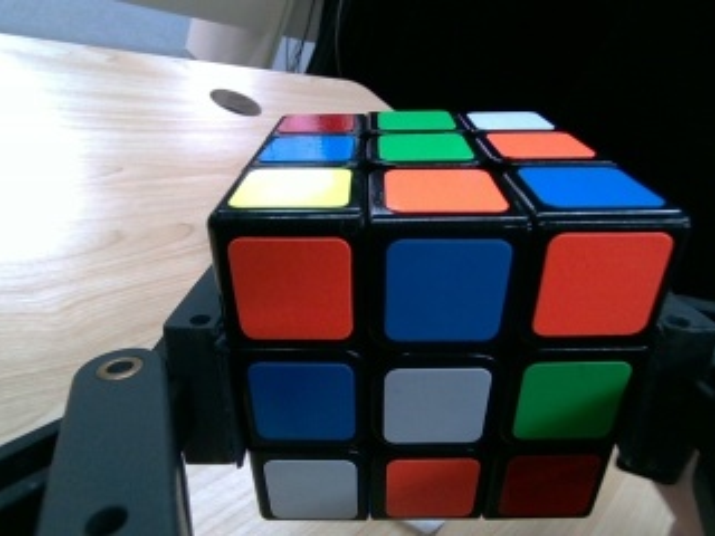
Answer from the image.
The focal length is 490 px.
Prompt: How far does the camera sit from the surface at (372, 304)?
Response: 6.8 cm.

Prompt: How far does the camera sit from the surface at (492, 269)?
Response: 6.5 cm.

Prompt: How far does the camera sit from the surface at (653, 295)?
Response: 6.7 cm.

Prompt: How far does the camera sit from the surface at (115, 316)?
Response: 23.0 cm.

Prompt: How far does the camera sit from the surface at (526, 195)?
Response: 6.7 cm.

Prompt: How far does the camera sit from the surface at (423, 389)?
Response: 7.5 cm.

